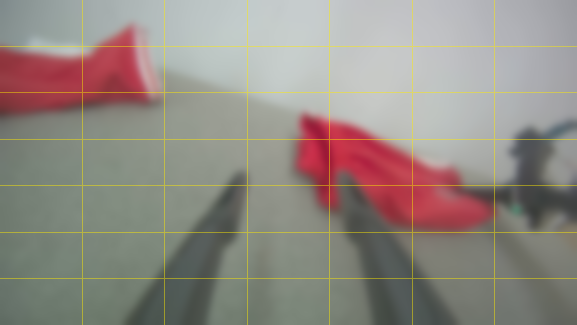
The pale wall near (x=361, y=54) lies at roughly 20.0 inches from the camera.
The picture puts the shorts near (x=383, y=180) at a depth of 9.9 inches.
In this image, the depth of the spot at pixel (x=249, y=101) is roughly 14.7 inches.
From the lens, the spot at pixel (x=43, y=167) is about 6.4 inches away.
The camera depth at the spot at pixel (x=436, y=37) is 19.3 inches.
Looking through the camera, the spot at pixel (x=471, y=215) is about 10.2 inches away.
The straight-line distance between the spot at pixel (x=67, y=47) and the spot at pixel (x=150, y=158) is 11.1 inches.
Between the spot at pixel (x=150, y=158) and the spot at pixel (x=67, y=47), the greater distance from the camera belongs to the spot at pixel (x=67, y=47).
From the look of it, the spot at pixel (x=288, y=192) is 8.8 inches from the camera.
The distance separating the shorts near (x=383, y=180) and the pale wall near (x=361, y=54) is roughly 15.2 inches.
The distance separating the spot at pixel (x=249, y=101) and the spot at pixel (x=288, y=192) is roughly 8.5 inches.
